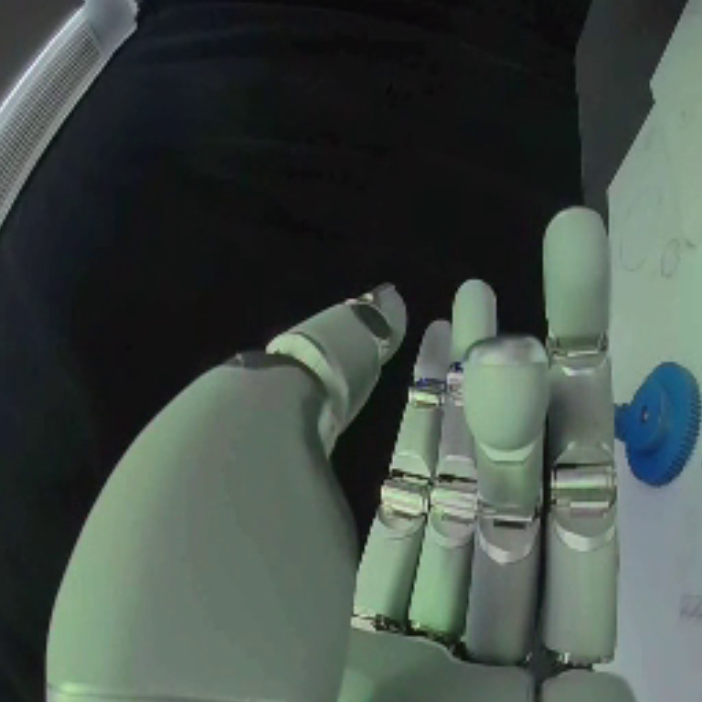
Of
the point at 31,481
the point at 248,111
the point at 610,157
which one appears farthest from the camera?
the point at 248,111

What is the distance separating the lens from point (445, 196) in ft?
2.618

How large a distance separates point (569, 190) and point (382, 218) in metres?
0.452

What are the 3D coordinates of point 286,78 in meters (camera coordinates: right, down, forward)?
(-0.179, -0.643, 0.995)

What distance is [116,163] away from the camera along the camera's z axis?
987mm

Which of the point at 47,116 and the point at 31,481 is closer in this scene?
the point at 31,481

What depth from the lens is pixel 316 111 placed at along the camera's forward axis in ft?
3.046

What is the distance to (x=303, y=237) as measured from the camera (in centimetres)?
79.4

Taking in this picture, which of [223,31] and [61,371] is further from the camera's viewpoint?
[223,31]

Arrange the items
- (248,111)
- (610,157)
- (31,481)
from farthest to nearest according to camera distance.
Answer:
(248,111) → (31,481) → (610,157)

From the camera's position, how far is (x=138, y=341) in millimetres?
758

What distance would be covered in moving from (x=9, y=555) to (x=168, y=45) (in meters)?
1.470

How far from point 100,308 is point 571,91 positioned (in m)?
1.353

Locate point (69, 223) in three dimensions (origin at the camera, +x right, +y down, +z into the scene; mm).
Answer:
(-841, -338, 931)

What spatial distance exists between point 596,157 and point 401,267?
41.9 cm

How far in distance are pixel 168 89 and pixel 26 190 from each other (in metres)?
0.635

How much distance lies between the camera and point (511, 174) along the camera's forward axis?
31.77 inches

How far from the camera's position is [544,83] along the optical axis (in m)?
0.913

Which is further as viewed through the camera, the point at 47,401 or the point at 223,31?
the point at 223,31

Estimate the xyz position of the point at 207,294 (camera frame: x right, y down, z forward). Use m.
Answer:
(-0.309, -0.102, 0.774)

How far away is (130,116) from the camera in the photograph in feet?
3.497

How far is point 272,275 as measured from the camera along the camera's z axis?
0.770m

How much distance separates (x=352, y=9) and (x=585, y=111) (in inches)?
38.54
